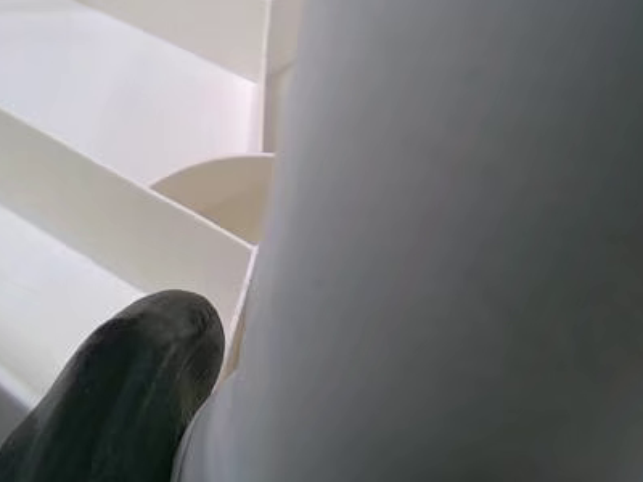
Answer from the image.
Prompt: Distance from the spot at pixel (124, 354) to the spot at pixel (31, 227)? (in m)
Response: The spot at pixel (124, 354) lies at a distance from the spot at pixel (31, 227) of about 0.121 m.

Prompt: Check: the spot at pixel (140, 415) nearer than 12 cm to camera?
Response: yes

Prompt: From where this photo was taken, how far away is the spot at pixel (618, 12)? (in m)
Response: The range from the camera to the spot at pixel (618, 12) is 0.044 m.

